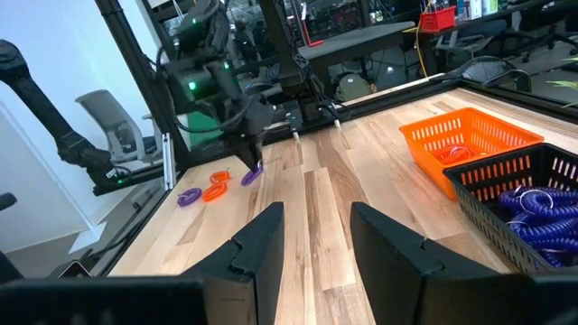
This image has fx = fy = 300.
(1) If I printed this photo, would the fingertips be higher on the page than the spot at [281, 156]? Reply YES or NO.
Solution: NO
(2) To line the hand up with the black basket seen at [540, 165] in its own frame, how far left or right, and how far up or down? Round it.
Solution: right by 25 centimeters, then down by 5 centimeters
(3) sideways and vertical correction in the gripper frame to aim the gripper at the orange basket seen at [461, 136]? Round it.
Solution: right by 25 centimeters, then down by 6 centimeters
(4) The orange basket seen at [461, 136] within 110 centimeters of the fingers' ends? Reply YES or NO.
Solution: YES
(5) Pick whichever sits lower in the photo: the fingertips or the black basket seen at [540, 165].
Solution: the fingertips
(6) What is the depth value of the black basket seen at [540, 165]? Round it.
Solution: ~31 centimeters
